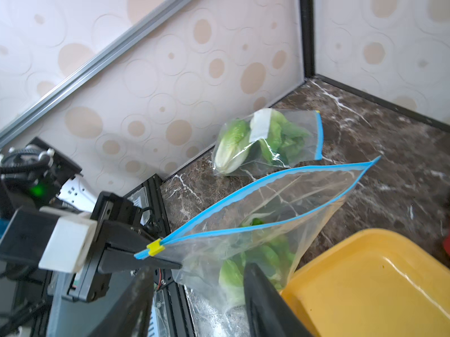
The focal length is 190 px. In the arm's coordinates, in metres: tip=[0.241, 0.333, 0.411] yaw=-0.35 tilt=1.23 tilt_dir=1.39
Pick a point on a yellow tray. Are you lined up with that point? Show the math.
Yellow tray: pixel (374, 287)
Where the gripper would land if it went straight down: (285, 328)
Error right in the image: about 0.167 m
Error up in the image: about 0.050 m
Image right, in the arm's axes = (cos(yaw), sin(yaw)) = (cos(-0.35), sin(-0.35)) = (0.939, -0.343)
Image up, in the arm's axes = (-sin(yaw), cos(yaw)) = (0.343, 0.939)
Move = error right * image right + error up * image up = 0.167 * (0.939, -0.343) + 0.050 * (0.343, 0.939) = (0.174, -0.010) m
Goal = tip + move = (0.241, 0.333) + (0.174, -0.010) = (0.415, 0.323) m
Distance to move = sqrt(0.174^2 + (-0.010)^2) = 0.174 m
Lined up (within 0.02 m)? 0.174 >= 0.02, so no
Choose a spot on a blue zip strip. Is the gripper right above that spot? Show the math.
Blue zip strip: pixel (173, 238)
Where the gripper would land if it went straight down: (285, 328)
Error right in the image: about -0.049 m
Error up in the image: about 0.044 m
Image right, in the arm's axes = (cos(yaw), sin(yaw)) = (cos(-0.35), sin(-0.35)) = (0.939, -0.343)
Image up, in the arm's axes = (-sin(yaw), cos(yaw)) = (0.343, 0.939)
Move = error right * image right + error up * image up = -0.049 * (0.939, -0.343) + 0.044 * (0.343, 0.939) = (-0.031, 0.058) m
Goal = tip + move = (0.241, 0.333) + (-0.031, 0.058) = (0.210, 0.391) m
Distance to move = sqrt((-0.031)^2 + 0.058^2) = 0.066 m
Lined up (within 0.02 m)? 0.066 >= 0.02, so no
